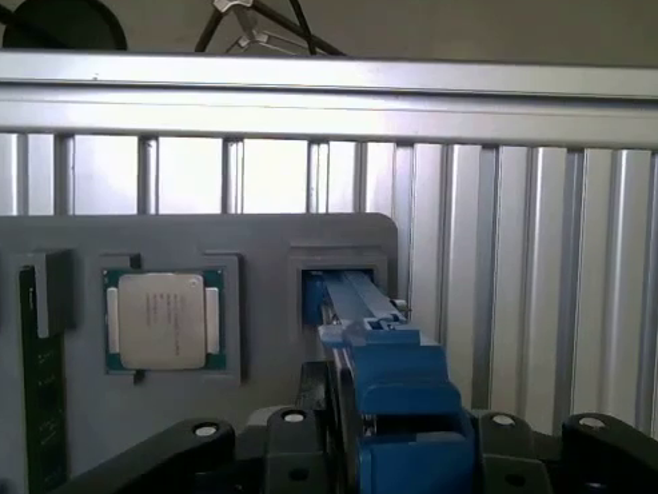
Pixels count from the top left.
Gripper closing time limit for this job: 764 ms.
<question>What's the camera-distance offset of point [558, 59] beyond point [170, 190]? I need it in mm.</question>
<answer>Estimated 809 millimeters.</answer>
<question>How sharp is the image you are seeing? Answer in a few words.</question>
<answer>Slightly soft and grainy</answer>
<question>Give the depth of point [95, 216] relative to the camera. I need it in mm.</question>
<answer>About 237 millimeters from the camera.</answer>
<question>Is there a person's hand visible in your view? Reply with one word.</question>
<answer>No</answer>
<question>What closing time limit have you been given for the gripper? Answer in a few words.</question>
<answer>764 ms</answer>
<question>Which sits closer to the camera, point [455, 146] or point [567, 3], in this frame?</question>
<answer>Should be point [455, 146].</answer>
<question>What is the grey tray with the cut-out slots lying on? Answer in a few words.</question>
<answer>A ridged silver metal surface</answer>
